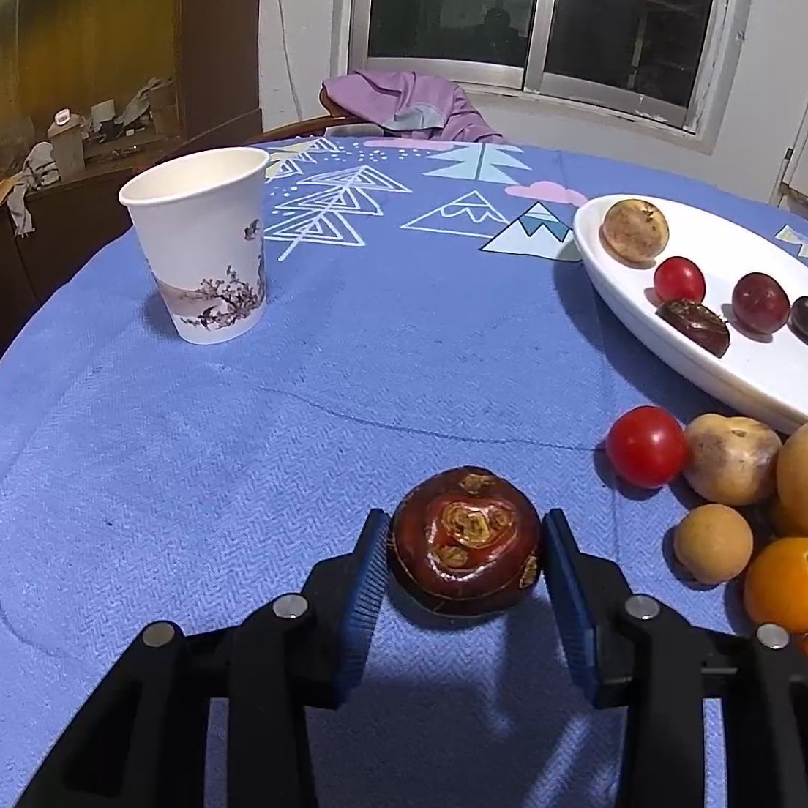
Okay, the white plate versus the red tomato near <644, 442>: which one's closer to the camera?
Going with the red tomato.
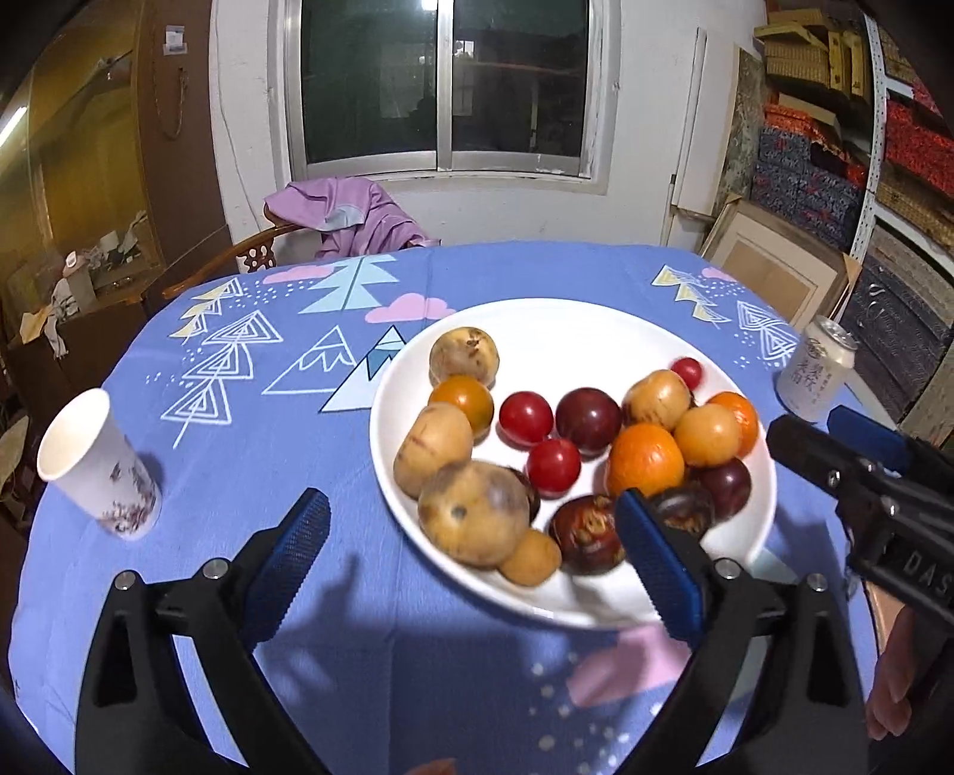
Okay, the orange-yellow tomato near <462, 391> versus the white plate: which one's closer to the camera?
Going with the orange-yellow tomato.
